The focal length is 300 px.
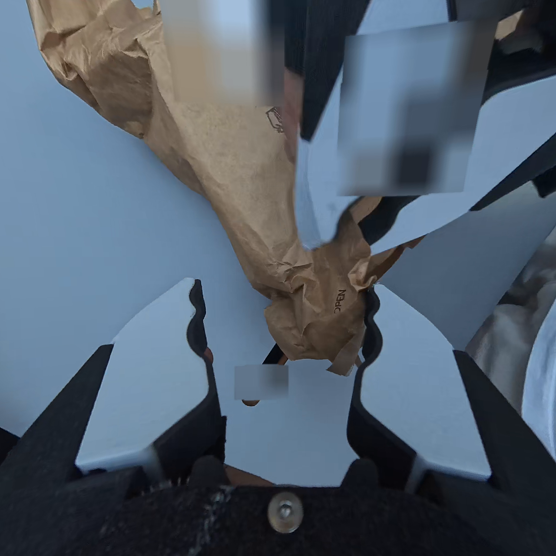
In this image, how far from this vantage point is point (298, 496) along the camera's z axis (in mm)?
47

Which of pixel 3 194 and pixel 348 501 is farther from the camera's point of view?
pixel 3 194

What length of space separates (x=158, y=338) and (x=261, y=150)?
0.12 m

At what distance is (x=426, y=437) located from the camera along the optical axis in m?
0.06

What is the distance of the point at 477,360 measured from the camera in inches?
12.11

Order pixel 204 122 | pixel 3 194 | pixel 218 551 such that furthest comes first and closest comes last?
pixel 3 194 → pixel 204 122 → pixel 218 551

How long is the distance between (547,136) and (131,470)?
0.14 metres

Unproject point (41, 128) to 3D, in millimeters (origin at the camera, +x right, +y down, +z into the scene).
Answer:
(-213, -131, 293)

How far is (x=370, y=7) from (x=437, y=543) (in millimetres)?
104

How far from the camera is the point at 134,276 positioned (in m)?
0.30

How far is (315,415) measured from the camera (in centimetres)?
31.2

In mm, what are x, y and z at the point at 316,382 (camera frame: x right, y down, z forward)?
(42, 115, 311)

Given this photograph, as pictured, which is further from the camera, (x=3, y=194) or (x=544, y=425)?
(x=3, y=194)

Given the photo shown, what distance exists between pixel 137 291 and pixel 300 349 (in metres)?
0.20

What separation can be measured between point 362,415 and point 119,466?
5.2cm

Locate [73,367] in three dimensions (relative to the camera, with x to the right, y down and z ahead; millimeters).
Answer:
(-207, 93, 301)

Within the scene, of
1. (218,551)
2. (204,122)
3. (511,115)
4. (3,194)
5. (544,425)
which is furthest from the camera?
(3,194)

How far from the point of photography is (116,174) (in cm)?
29.7

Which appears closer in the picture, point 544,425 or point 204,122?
point 204,122

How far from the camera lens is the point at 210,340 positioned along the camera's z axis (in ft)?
1.00

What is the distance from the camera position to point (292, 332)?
0.17 meters

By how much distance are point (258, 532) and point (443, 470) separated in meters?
0.04

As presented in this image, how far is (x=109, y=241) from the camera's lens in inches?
11.76
